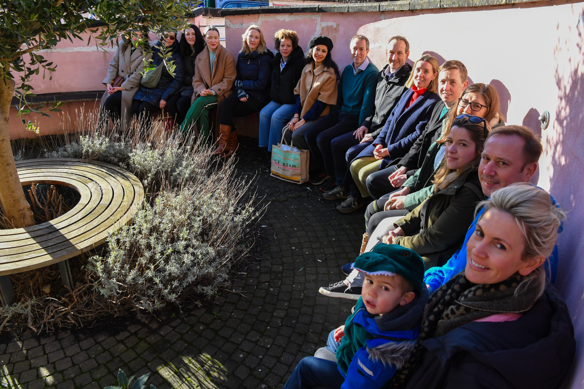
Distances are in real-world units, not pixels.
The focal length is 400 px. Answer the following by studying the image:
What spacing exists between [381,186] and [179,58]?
465 cm

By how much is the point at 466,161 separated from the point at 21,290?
375cm

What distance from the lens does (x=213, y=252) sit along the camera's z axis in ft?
11.8

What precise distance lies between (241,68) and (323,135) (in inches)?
94.3

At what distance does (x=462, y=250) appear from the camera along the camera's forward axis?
2307 millimetres

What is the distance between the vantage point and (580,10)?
259cm

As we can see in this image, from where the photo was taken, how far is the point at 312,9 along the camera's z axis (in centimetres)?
643

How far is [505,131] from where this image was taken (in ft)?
7.74

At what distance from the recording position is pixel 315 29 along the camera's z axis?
654 cm

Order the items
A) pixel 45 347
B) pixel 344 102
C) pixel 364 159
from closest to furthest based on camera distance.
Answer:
pixel 45 347 → pixel 364 159 → pixel 344 102

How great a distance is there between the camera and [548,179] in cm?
276

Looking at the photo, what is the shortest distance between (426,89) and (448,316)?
130 inches

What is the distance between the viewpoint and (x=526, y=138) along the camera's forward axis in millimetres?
2322

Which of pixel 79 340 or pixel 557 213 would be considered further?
pixel 79 340

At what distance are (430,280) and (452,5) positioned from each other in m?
3.48

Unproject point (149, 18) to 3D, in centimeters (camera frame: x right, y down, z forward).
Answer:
(-112, -139, 312)

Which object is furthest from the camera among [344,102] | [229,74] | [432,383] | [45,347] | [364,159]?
[229,74]

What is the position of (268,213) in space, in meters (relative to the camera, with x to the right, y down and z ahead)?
(-0.30, 0.25, 4.98)

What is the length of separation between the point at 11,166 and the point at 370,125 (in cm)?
405

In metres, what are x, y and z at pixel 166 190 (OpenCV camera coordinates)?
(-1.37, -0.05, 4.33)

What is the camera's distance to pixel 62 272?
3275 mm

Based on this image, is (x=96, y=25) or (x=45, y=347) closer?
(x=45, y=347)
